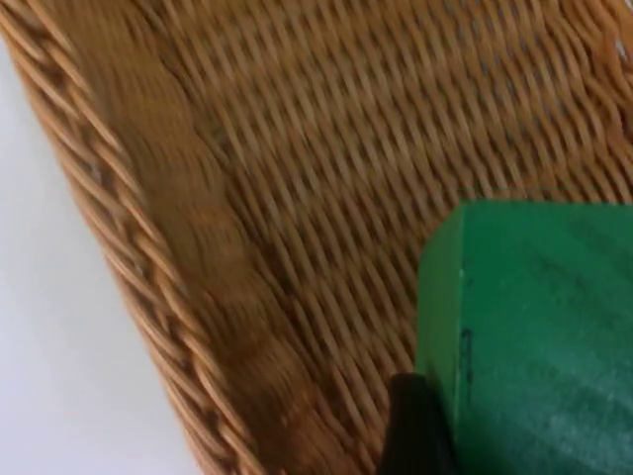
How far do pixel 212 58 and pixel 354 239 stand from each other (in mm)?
78

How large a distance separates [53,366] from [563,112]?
0.623 ft

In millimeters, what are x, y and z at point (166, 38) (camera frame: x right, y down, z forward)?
(-52, -70, 205)

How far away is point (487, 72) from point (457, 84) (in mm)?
11

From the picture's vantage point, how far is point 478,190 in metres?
0.204

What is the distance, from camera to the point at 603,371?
87mm

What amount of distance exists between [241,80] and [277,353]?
92 millimetres

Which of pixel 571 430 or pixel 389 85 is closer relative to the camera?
pixel 571 430

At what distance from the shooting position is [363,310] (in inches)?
7.73

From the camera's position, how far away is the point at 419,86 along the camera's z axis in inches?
8.25

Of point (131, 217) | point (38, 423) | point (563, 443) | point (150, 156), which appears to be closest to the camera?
point (563, 443)

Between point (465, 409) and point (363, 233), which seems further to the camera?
point (363, 233)

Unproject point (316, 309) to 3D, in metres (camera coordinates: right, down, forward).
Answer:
(-0.001, 0.020, 0.195)

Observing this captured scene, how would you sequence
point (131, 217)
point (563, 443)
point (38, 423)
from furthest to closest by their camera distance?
point (38, 423)
point (131, 217)
point (563, 443)

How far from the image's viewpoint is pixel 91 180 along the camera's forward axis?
0.477ft

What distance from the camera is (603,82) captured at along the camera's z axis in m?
0.207

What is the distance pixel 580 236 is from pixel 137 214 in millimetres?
105

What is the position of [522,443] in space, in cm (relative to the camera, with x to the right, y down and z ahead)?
(2.8, 2.8, 8.6)

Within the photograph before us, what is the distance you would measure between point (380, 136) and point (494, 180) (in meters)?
0.041

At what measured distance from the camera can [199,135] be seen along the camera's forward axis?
0.199 metres

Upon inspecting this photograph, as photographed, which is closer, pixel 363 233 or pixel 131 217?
pixel 131 217

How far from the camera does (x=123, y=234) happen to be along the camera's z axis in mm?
148

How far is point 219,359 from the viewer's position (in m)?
0.157
